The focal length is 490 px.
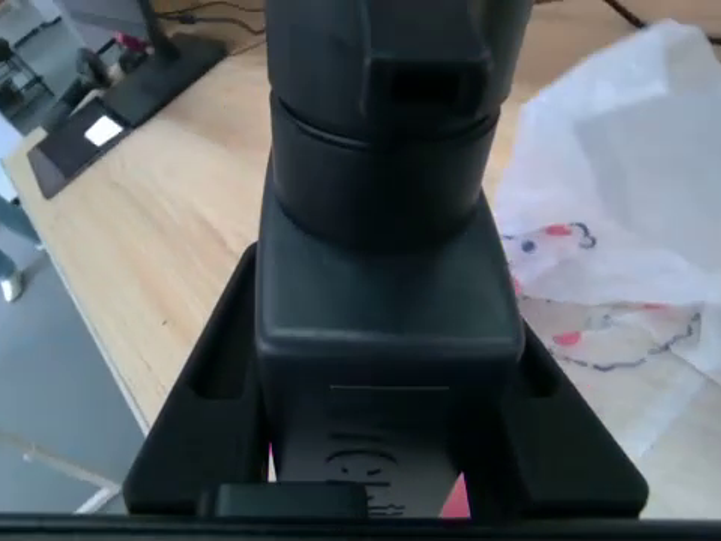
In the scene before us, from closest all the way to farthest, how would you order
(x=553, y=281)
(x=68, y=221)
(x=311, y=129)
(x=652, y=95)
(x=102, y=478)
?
(x=311, y=129) < (x=652, y=95) < (x=553, y=281) < (x=68, y=221) < (x=102, y=478)

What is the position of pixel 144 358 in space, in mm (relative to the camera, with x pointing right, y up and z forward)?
(-167, -68, 368)

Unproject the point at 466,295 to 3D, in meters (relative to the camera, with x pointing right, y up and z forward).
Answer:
(0.015, -0.004, 0.072)

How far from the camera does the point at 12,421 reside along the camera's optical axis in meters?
1.72

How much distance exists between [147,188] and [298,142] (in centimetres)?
55.7

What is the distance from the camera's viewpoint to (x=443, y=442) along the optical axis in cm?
8.2

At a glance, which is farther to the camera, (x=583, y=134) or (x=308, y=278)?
(x=583, y=134)

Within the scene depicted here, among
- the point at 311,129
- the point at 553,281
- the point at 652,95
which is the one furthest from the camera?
the point at 553,281

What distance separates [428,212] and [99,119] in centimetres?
85.6

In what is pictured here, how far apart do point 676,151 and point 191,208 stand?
431mm

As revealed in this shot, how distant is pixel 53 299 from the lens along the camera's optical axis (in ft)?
7.15

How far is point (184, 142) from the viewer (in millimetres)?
611

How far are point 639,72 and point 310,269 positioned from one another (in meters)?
0.16

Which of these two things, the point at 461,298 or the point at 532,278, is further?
the point at 532,278

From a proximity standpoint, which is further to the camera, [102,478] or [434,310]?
[102,478]

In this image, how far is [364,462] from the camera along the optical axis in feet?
0.28

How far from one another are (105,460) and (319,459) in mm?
1646

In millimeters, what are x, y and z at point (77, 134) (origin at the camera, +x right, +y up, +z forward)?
(-465, 223, 768)

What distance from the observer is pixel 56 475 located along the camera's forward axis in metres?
1.48

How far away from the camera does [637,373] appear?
0.780ft

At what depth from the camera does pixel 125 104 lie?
2.515 ft

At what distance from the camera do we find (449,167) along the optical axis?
2.65 inches
